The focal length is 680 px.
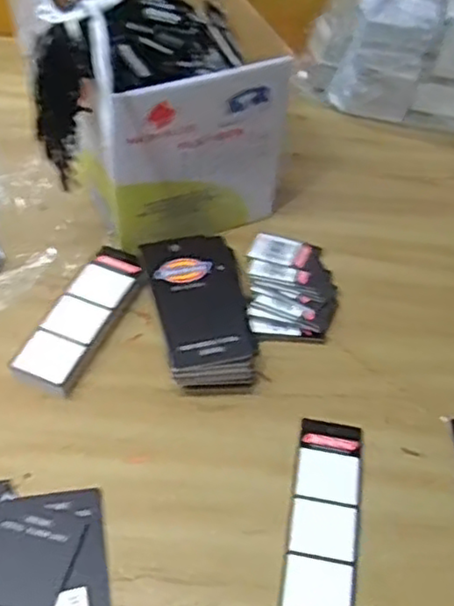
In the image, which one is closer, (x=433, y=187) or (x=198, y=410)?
(x=198, y=410)

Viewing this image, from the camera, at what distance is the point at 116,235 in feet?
1.601

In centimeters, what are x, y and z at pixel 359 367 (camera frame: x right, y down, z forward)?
(8.8, 4.4, 44.9)

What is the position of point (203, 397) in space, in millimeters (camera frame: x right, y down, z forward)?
(-15, 60, 420)

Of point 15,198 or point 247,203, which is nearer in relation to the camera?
point 15,198

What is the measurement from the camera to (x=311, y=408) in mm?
422

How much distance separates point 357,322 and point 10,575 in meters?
0.274

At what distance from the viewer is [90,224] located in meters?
0.496

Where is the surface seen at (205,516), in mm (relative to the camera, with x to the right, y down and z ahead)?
(-12, 118, 366)

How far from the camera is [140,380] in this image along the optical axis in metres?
0.429

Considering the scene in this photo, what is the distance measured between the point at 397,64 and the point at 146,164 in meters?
0.255

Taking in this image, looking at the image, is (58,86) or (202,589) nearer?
(202,589)

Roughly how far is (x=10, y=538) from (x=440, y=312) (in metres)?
0.323

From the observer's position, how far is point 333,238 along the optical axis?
1.738 ft

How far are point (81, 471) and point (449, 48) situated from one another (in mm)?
437

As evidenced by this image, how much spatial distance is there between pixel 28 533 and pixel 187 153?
9.95 inches

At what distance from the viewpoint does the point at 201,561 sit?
35.1 centimetres

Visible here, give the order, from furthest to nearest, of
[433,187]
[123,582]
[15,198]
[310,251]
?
[433,187], [310,251], [15,198], [123,582]

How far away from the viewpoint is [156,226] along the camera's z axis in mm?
483

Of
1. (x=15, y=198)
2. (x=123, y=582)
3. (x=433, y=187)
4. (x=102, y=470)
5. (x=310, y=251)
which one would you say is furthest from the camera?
(x=433, y=187)

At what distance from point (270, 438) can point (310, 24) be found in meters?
0.407

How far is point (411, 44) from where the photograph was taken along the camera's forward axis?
0.563m

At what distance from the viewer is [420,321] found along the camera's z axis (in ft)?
1.582
